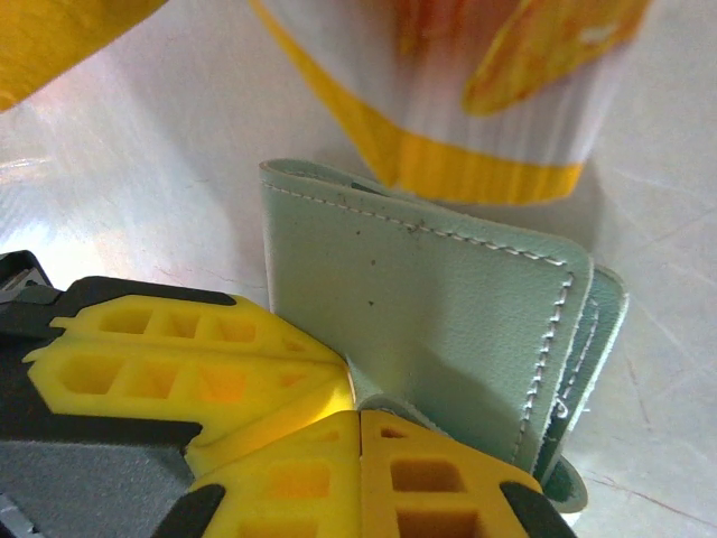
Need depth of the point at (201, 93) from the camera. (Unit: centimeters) roughly 12.7 cm
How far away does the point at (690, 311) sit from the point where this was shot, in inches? roughly 2.6 in
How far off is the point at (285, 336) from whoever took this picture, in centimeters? roughly 10.5 cm
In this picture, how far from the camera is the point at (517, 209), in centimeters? roughly 7.8 cm
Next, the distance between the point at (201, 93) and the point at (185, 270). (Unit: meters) roughly 0.073 m
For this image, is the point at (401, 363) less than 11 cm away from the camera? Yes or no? yes
